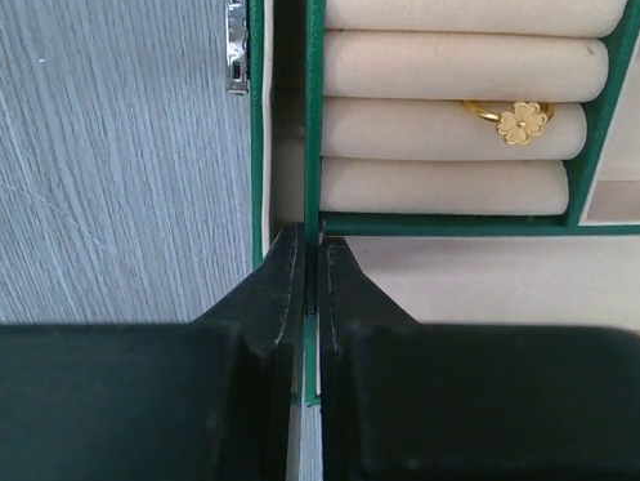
Measured horizontally, which side edge of the photo is a shorter distance from the rolls: left or right? right
Where would you grab the rolls, its right or left side, to pull it out toward the nearest side edge of the image? right
